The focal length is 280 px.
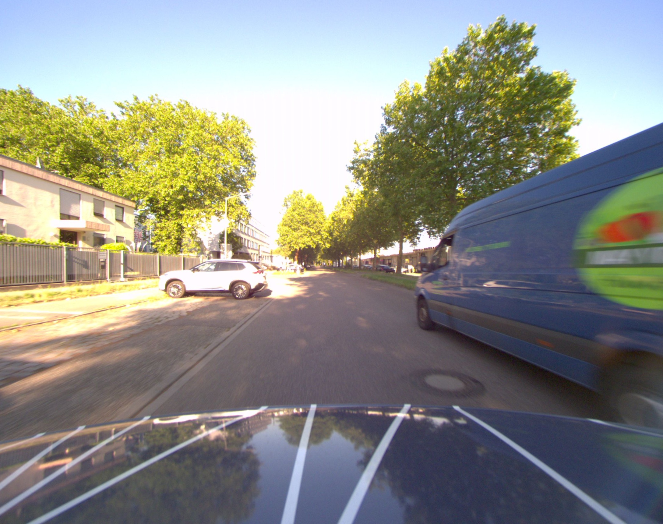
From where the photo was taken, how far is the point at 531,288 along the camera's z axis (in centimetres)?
325

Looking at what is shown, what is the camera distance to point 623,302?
232 centimetres

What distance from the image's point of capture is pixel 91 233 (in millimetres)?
20599

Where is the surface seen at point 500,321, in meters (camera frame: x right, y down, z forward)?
(2.13, 0.76, 3.68)

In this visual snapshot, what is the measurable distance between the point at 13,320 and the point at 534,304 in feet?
35.4

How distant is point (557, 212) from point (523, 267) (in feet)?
2.24

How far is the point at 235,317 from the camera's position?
27.2 ft

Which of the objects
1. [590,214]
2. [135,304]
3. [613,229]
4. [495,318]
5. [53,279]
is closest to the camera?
[613,229]

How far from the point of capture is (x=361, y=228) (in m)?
40.3

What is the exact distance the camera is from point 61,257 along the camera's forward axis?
13012mm

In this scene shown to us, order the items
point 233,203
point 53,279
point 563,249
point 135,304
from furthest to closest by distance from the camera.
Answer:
point 233,203 > point 53,279 > point 135,304 > point 563,249

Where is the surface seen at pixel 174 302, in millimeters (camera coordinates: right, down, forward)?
(-6521, 1670, 10979)

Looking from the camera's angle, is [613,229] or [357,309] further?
[357,309]

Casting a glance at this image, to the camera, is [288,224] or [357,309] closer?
[357,309]

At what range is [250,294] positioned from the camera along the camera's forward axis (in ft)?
37.7

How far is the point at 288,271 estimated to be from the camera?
43.5 metres

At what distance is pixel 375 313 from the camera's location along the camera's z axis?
10415 mm

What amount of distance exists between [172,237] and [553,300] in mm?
34486

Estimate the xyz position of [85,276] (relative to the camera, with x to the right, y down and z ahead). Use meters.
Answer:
(-13.94, 0.84, 14.67)

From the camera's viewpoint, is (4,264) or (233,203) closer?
(4,264)

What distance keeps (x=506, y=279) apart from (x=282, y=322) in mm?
5803

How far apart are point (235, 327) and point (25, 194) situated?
1910 centimetres

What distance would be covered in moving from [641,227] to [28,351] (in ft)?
28.0
